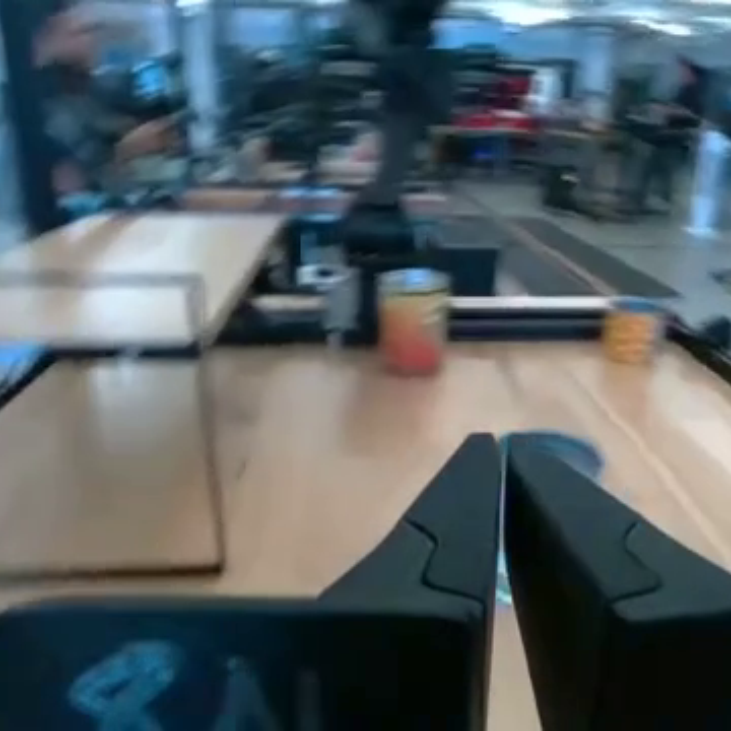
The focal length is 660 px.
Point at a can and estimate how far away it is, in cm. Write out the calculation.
Location: (411, 287)
Edge pixels: (413, 269), (413, 374)
Size in the image = 374 − 269 = 105 px
Physical size ≈ 10.9 cm
Depth = focal length × physical size / size in the image = 660 × 10.9 / 105 = 68.5 cm
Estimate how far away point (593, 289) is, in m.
3.77
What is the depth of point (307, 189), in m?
1.99
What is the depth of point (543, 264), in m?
4.19
